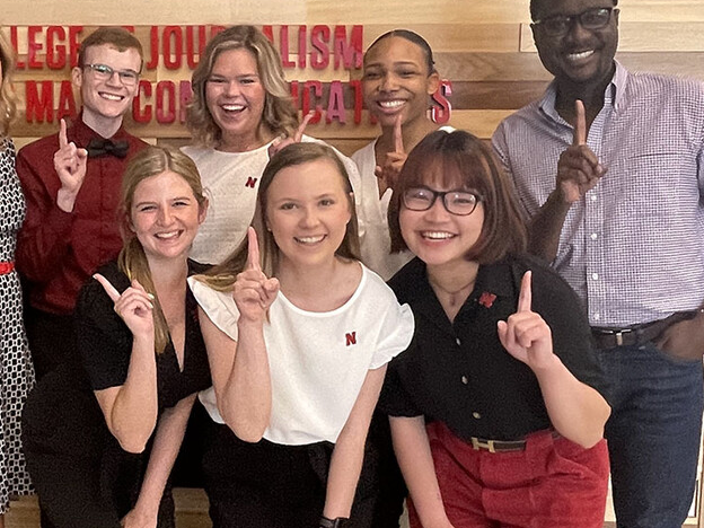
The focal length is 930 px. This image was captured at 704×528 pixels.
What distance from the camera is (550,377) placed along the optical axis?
2073 mm

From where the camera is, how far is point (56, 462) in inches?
84.7

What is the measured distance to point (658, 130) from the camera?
2267 mm

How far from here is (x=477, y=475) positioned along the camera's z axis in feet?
7.02

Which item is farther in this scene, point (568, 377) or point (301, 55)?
point (301, 55)

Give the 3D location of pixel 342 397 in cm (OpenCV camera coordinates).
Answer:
(-2, 31, 213)

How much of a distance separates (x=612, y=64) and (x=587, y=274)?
0.51 m

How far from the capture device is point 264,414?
6.74 feet

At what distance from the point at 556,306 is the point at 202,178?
90 centimetres

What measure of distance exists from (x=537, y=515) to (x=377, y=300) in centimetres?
60

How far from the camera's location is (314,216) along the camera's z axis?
2071 millimetres

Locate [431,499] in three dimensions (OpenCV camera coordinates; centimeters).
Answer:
(18, 55, 217)

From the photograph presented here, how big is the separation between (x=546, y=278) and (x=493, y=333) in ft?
0.57

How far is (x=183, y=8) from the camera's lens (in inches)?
96.6

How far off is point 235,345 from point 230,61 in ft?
2.28

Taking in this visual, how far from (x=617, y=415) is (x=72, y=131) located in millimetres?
1520

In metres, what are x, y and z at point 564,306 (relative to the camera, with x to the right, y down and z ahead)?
(0.47, 0.10, 2.13)

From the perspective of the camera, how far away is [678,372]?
7.70 ft

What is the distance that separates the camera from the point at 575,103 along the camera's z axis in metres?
2.29
